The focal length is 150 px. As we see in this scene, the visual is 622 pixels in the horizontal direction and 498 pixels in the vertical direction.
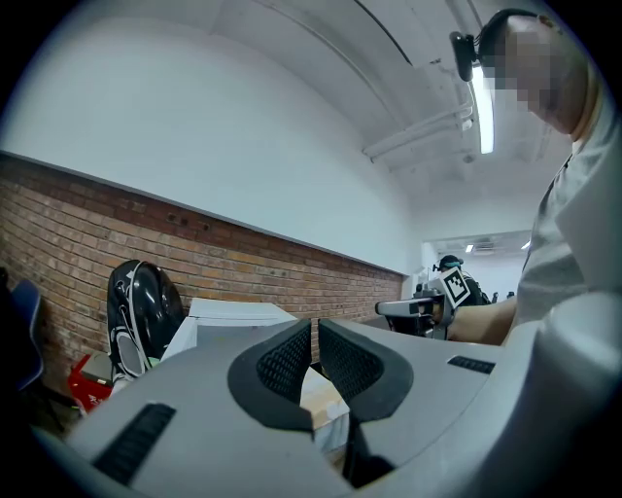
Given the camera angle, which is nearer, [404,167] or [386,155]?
[386,155]

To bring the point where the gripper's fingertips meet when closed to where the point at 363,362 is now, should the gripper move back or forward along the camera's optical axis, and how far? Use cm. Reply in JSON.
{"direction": "back", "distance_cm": 5.0}

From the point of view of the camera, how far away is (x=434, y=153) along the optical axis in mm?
1508

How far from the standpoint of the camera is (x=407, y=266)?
223.9cm

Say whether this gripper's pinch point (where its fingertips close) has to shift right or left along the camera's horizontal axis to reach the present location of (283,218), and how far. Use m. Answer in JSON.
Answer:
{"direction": "left", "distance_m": 0.168}

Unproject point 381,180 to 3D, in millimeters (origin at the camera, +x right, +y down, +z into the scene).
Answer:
(942, -916, 1763)

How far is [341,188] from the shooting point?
3.896ft

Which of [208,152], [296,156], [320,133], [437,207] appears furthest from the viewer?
[437,207]

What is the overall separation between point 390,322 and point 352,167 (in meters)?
1.46

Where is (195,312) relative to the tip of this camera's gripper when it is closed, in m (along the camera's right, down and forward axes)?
(-0.415, 0.174, 0.305)

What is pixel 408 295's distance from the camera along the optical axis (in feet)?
7.46

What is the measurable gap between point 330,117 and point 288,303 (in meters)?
1.78

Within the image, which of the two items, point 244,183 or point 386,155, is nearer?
point 244,183

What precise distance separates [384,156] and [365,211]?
2.755 ft

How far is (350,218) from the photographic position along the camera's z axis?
1231 millimetres

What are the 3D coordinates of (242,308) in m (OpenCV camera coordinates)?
(-0.318, 0.279, 0.614)

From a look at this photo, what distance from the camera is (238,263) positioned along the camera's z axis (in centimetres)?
77.0

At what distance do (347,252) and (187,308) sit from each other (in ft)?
3.69

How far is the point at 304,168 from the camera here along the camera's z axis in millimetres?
942

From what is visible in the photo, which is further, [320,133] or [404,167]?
[404,167]

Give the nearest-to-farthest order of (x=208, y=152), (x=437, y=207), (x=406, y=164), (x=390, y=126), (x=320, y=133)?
(x=208, y=152)
(x=320, y=133)
(x=390, y=126)
(x=406, y=164)
(x=437, y=207)

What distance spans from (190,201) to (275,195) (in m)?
0.43

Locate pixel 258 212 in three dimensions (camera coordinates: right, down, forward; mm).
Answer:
(-277, -187, 726)

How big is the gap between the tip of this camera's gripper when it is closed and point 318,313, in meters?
1.10

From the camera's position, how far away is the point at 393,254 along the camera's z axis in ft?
5.93

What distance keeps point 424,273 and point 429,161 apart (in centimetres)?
230.6

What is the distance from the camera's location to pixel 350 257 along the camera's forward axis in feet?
4.02
